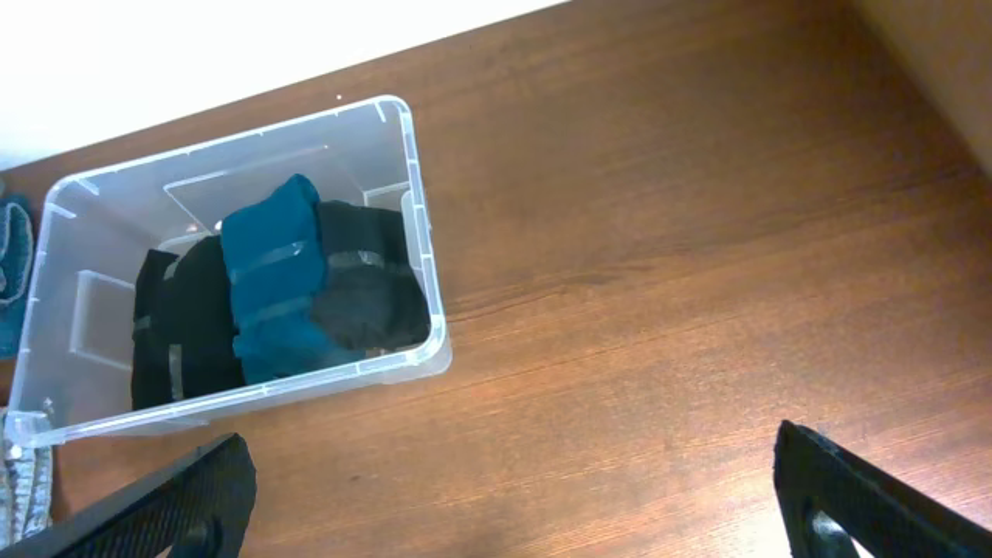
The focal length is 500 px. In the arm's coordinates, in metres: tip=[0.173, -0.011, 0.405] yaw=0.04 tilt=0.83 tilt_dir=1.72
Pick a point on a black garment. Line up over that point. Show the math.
Black garment: at (369, 307)
Where the gripper would land: (542, 480)
Offset right in the picture ≈ -0.160 m
Offset up in the picture ≈ 0.154 m
Picture right, in the arm's axes = (cos(yaw), sin(yaw)) = (cos(0.04), sin(0.04)) = (0.999, 0.040)
Picture up, in the arm's axes = (-sin(yaw), cos(yaw)) = (-0.040, 0.999)
Move = offset right × picture right + offset up × picture up = -0.160 × (0.999, 0.040) + 0.154 × (-0.040, 0.999) = (-0.166, 0.147) m
Target = tip + move = (0.173, -0.011) + (-0.166, 0.147) = (0.007, 0.136) m
Length of the move = √((-0.166)² + 0.147²) = 0.222 m
Lined up already (within 0.02 m)? 0.222 ≥ 0.02, so no
